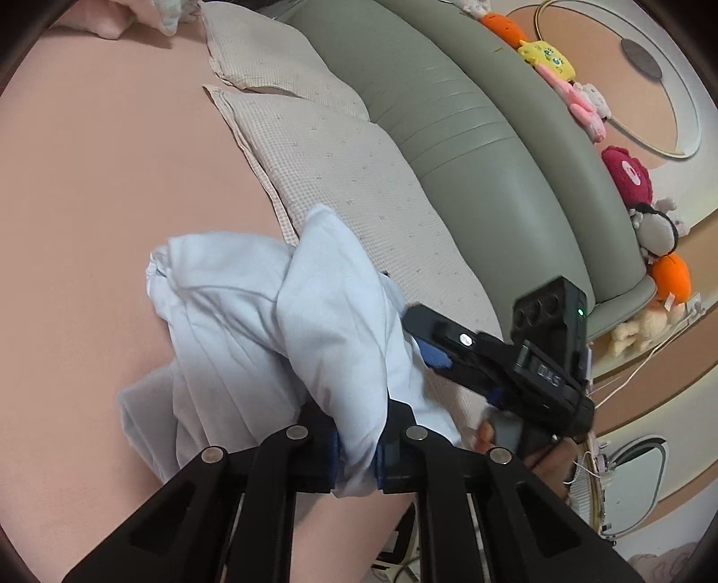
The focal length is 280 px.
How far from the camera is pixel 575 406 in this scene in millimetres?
130

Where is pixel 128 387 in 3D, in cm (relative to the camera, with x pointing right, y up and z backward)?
(-13.7, -5.0, -11.9)

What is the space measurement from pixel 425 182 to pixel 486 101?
31.7 cm

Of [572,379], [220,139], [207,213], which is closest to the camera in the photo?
[572,379]

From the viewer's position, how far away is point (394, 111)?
57.9cm

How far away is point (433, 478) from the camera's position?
0.061 metres

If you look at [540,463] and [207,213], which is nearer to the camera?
[540,463]

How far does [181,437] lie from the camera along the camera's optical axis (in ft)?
0.438

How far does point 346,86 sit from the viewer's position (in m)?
0.565

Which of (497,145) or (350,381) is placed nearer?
(350,381)

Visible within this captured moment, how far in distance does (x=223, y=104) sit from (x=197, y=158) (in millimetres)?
149

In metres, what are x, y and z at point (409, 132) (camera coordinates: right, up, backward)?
(0.137, 0.428, -0.575)

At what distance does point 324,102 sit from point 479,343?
1.928 ft

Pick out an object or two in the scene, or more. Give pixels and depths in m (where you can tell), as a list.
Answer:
- green padded headboard (494, 157): 0.513 m
- pink bed sheet (90, 215)
- crumpled light blue garment (251, 314): 0.116 m

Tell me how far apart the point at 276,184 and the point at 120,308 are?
23.8cm

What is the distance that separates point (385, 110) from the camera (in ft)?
1.927

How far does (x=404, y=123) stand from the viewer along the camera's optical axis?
57.5 cm

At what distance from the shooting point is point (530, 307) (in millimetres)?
212
